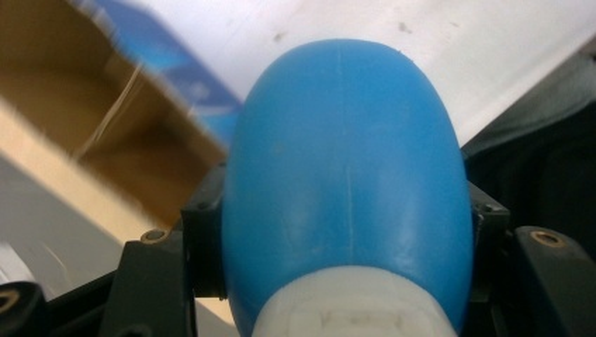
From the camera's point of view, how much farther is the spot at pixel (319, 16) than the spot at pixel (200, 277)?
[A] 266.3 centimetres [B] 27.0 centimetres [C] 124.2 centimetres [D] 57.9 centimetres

B

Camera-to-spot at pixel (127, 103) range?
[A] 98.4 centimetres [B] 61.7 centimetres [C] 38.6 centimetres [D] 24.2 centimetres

D

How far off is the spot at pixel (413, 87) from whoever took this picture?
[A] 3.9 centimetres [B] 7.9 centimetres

B

